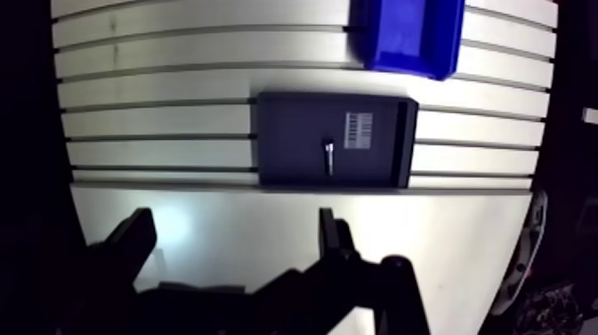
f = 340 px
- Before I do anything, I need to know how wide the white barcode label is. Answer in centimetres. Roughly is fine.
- approximately 4 cm
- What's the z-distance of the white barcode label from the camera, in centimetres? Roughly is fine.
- approximately 45 cm
